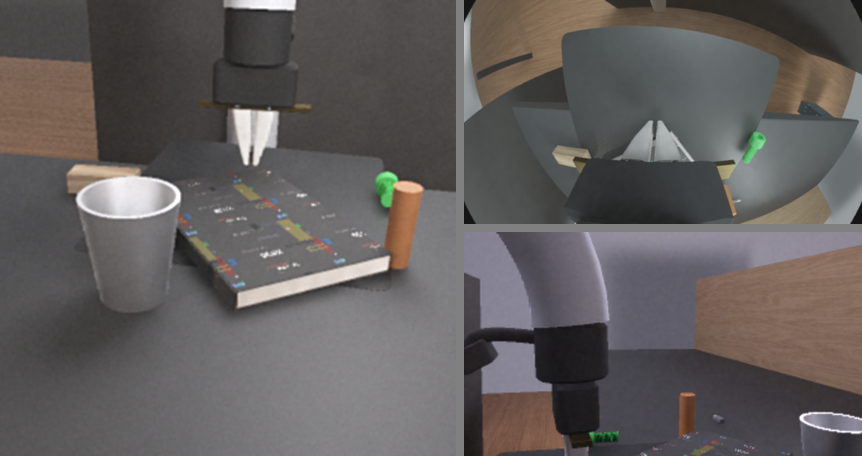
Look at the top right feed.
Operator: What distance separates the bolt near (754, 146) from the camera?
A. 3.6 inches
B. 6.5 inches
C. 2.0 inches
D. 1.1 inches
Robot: B.
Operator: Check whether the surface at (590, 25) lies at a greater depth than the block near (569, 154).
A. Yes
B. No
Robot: A.
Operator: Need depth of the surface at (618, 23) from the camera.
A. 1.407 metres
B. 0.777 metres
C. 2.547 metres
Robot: B.
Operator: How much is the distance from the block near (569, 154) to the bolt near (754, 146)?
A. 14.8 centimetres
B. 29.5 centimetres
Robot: B.
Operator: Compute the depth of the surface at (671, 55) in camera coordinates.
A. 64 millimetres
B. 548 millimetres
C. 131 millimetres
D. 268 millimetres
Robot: C.
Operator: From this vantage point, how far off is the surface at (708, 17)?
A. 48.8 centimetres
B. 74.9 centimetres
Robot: B.
